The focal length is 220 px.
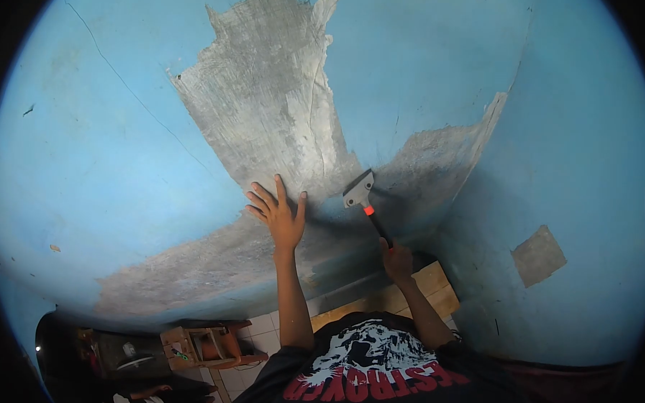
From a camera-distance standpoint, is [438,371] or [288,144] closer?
[438,371]

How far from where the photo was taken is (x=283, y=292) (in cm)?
44.9

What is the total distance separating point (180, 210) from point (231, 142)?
0.21 metres

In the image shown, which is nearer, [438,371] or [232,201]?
[438,371]

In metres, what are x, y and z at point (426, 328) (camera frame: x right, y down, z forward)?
(0.244, 0.301, 0.420)

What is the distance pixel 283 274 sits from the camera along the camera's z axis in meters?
0.46

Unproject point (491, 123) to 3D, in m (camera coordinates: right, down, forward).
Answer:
(0.572, -0.268, 0.556)

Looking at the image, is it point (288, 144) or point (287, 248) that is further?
point (287, 248)

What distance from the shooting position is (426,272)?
144.4 centimetres

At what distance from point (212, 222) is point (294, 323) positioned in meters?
0.30

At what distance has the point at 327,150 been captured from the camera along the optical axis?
1.439 ft

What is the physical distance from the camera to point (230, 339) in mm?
1490

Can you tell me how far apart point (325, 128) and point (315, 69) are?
0.12 metres

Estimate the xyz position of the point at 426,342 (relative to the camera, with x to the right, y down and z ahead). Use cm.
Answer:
(23.7, 32.4, 38.9)

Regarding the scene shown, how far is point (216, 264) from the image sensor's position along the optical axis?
68.6 centimetres

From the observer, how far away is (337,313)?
1.41 meters

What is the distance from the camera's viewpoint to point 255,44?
0.720 ft

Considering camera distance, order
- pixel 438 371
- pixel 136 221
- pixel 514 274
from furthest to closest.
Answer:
pixel 514 274, pixel 136 221, pixel 438 371

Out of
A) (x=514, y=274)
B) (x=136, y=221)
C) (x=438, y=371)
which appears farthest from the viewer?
(x=514, y=274)

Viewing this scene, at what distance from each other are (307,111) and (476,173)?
84.6cm

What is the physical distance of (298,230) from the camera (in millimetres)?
496

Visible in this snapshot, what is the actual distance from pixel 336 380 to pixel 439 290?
144.3cm

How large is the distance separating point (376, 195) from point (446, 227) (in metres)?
0.85
